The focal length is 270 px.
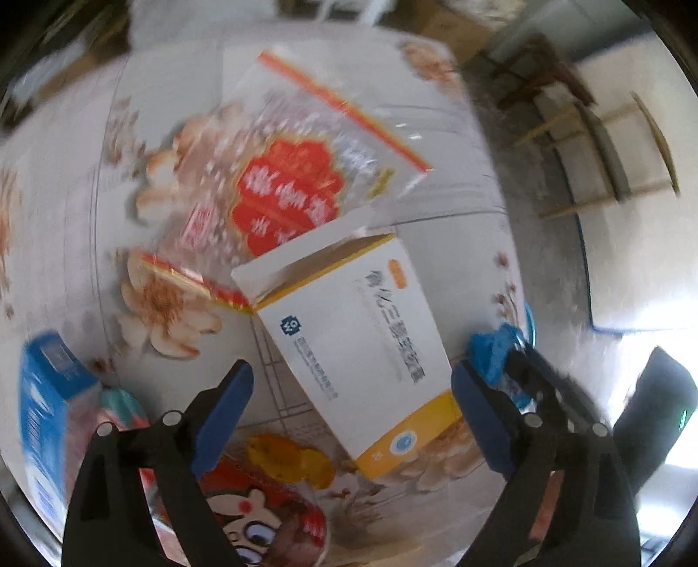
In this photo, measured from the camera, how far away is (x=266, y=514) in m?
0.09

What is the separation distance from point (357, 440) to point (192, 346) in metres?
0.11

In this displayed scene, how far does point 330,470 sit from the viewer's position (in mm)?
148

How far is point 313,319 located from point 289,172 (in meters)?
0.10

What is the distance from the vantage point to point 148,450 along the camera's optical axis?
5.3cm

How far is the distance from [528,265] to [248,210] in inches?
40.39

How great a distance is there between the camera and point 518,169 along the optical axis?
880mm

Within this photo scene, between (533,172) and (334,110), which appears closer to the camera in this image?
(334,110)

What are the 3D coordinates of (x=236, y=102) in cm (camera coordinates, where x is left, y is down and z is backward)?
(8.2, -13.9, -14.6)

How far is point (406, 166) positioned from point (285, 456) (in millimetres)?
210

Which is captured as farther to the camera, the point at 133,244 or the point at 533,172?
the point at 533,172

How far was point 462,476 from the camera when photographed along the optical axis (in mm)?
178

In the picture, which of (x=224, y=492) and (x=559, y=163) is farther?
(x=559, y=163)

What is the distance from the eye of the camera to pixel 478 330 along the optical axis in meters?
0.18

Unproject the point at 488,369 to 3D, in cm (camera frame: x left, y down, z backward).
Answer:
(-9.3, 5.1, -15.7)

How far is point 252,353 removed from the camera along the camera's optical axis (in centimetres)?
14.6

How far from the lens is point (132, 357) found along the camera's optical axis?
124 millimetres
